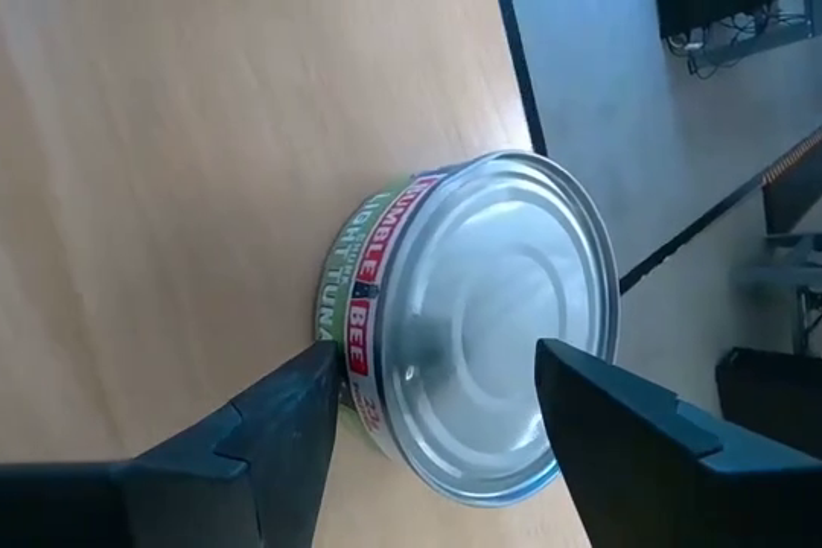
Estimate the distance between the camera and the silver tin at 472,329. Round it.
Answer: Around 12 cm.
